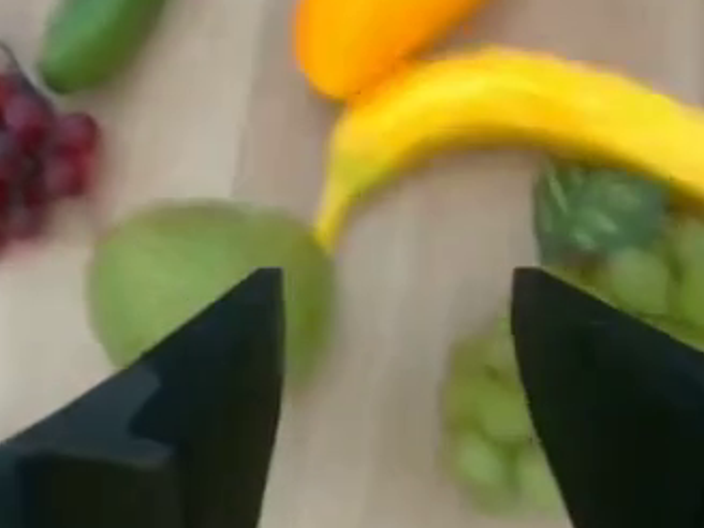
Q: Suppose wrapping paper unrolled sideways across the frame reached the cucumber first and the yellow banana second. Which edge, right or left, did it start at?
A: left
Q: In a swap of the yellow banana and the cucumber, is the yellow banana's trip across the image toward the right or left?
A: left
